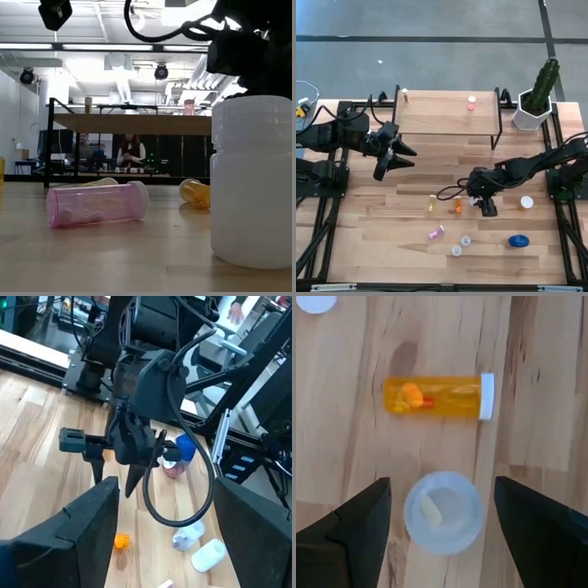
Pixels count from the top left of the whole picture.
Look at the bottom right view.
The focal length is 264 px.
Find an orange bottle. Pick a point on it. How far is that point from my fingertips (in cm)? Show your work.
Where the fingertips would meet: at (446, 486), depth ≈ 10.9 cm
Orange bottle: at (436, 397), depth ≈ 15.9 cm
Ahead = object depth − fingertip depth = 15.9 − 10.9 = 5.0 cm
Right of the fingertips ≈ -0.1 cm
Down from the fingertips ≈ -4.6 cm
Distance = √(ahead² + right² + down²) = √(5.0² + (-0.1)² + (-4.6)²) = 6.8 cm
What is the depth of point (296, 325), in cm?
18.5
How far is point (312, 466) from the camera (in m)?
0.17
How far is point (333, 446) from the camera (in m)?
0.17
